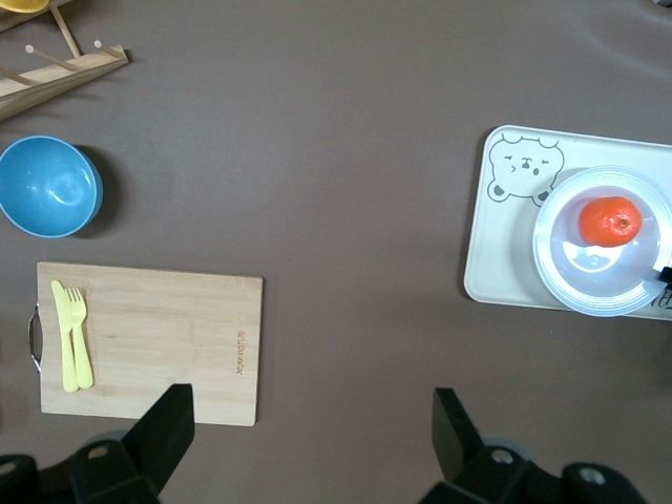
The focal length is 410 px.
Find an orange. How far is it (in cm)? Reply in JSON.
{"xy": [609, 223], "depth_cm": 56.3}
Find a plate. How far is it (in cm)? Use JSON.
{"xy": [567, 273], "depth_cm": 63.1}
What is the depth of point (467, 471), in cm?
9.9
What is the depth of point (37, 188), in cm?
56.8
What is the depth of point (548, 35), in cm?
58.2
